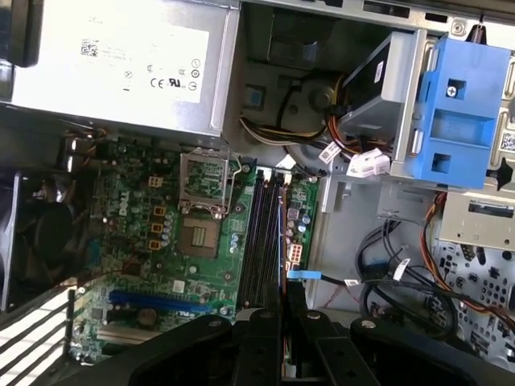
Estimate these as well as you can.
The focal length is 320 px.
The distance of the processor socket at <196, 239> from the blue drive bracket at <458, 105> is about 261 mm.
